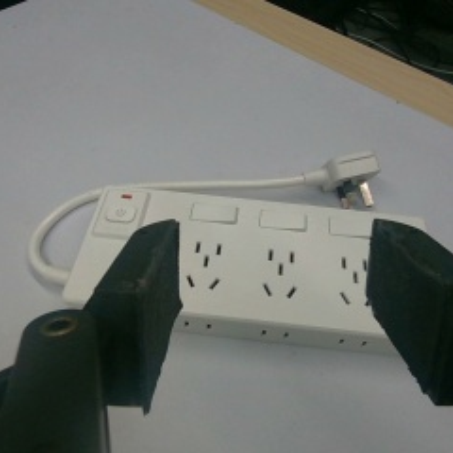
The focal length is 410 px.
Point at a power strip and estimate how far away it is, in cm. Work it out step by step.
Position in the image: (272, 255)
Edges: (235, 337), (249, 200)
Size in pixels = sqrt((249 - 235)^2 + (337 - 200)^2) = 138 px
Actual size: about 8.8 cm
Depth = focal length * actual size / size in pixels = 410 * 8.8 / 138 = 26.1 cm
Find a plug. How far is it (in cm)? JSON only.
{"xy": [344, 174], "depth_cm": 27.9}
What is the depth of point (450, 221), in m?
0.296
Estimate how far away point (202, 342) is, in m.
0.238
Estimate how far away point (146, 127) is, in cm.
34.9
